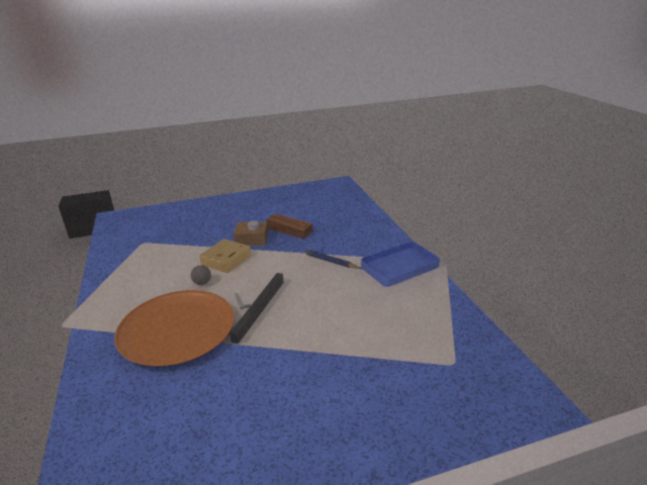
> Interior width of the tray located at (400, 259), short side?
9.0 cm
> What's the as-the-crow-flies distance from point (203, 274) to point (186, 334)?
14.9 cm
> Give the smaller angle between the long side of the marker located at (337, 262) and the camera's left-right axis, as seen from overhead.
31°
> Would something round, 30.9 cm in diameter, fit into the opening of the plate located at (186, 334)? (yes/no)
No
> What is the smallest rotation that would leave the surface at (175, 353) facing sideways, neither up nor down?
90°
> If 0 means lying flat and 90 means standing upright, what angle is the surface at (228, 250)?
1°
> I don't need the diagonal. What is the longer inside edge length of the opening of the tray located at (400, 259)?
13.8 cm
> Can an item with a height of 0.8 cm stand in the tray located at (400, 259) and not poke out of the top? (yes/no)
Yes
